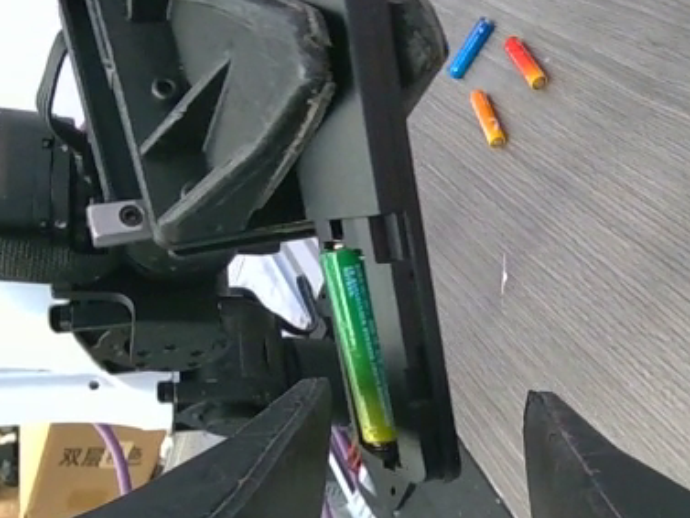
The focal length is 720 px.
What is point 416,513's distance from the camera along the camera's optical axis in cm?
45.2

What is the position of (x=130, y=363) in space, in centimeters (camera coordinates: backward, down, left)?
(-34.4, 4.9, 9.8)

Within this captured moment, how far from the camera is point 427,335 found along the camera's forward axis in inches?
5.30

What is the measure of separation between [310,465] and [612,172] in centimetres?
28.0

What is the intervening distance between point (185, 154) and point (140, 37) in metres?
0.034

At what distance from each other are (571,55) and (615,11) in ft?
0.109

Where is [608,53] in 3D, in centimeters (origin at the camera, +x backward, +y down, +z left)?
(-36.4, -10.6, -13.7)

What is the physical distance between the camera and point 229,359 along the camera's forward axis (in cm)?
43.7

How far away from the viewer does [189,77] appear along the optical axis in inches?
7.59

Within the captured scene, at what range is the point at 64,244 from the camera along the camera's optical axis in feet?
0.890

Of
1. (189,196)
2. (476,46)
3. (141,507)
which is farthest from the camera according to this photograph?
(476,46)

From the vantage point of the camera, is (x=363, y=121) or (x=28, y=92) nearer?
(x=363, y=121)

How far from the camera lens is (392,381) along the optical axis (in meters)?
0.140

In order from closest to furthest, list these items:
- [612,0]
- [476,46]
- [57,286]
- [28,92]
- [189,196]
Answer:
[189,196] → [57,286] → [612,0] → [476,46] → [28,92]

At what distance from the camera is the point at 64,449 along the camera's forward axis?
0.897 m

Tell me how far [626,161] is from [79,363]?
284 millimetres

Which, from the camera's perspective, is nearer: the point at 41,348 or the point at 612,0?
the point at 41,348

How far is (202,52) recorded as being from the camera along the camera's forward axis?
0.582 ft

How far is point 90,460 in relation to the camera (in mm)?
914

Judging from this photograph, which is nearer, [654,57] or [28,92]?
[654,57]

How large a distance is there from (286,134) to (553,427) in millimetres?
75

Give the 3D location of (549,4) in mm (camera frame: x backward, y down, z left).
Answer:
(-411, -146, -118)

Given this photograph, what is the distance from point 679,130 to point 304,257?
14.89 inches
